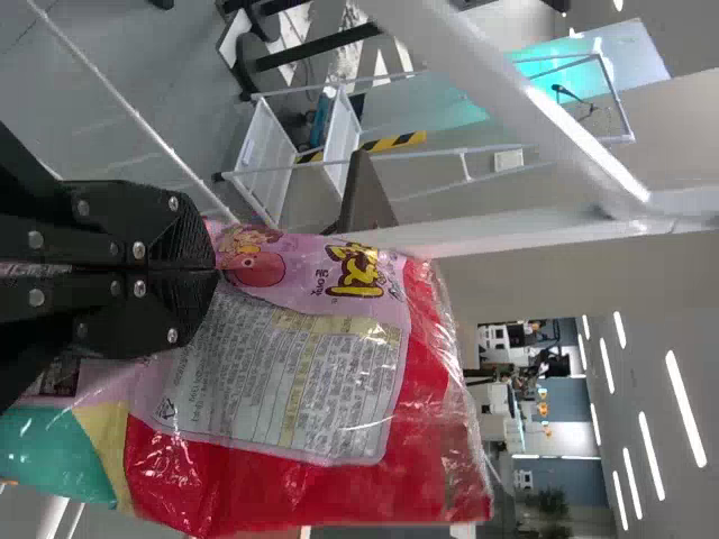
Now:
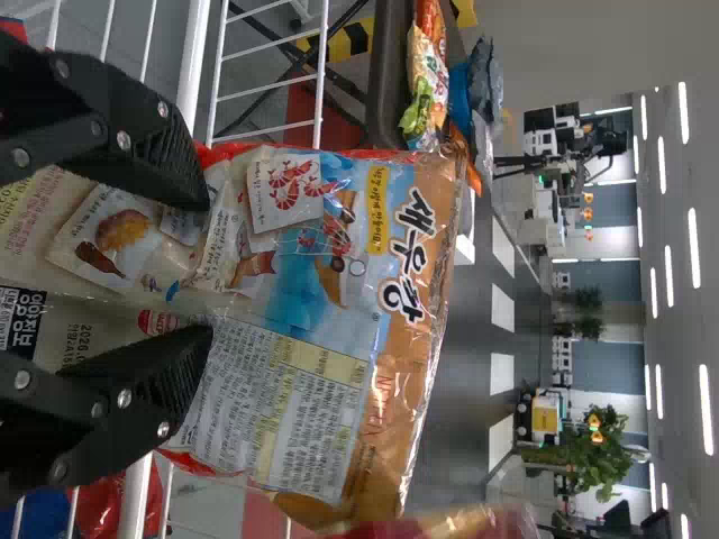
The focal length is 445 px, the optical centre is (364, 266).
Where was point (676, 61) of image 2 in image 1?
[603, 291]
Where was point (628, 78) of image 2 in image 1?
[564, 300]
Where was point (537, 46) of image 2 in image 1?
[482, 268]
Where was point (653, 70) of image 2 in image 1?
[584, 296]
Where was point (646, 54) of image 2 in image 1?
[577, 283]
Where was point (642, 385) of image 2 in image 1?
out of view
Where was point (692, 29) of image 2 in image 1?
[611, 269]
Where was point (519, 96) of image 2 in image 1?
[469, 306]
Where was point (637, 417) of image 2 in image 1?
out of view
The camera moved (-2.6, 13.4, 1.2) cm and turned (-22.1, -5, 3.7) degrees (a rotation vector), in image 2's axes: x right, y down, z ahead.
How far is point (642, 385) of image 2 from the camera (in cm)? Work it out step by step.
Match in image 1: out of view, so can't triangulate
Depth by eye ~ 573.8 cm
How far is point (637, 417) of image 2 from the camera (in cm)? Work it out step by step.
Match in image 1: out of view, so can't triangulate
Depth by eye ~ 573.3 cm
